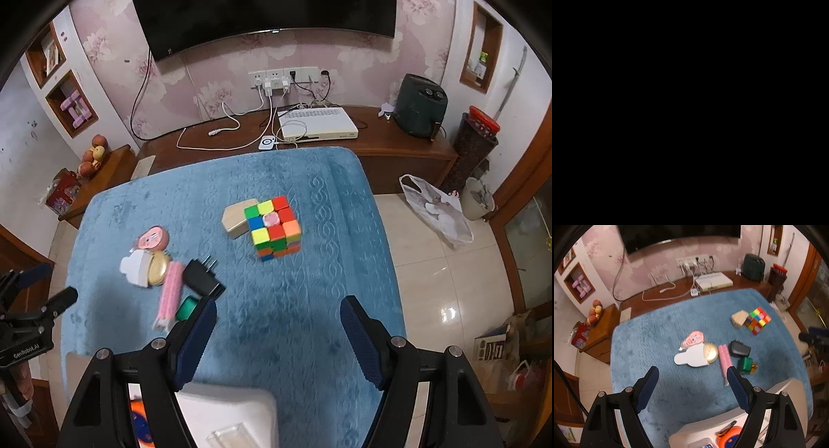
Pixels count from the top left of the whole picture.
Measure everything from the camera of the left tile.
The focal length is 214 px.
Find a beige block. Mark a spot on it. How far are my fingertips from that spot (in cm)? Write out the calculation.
Where the fingertips would meet: pixel (281, 302), depth ≈ 12.9 cm
Beige block: pixel (236, 220), depth ≈ 28.4 cm
Ahead = object depth - fingertip depth = 28.4 - 12.9 = 15.5 cm
Right of the fingertips ≈ -5.9 cm
Down from the fingertips ≈ -6.7 cm
Total distance = √(ahead² + right² + down²) = √(15.5² + (-5.9)² + (-6.7)²) = 17.9 cm
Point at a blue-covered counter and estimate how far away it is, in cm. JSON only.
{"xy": [310, 292], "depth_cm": 25.5}
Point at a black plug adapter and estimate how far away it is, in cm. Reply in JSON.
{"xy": [202, 279], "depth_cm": 25.4}
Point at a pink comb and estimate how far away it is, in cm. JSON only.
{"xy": [171, 292], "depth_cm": 25.2}
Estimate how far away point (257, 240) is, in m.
0.234
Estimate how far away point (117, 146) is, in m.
0.852
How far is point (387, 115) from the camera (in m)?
0.867
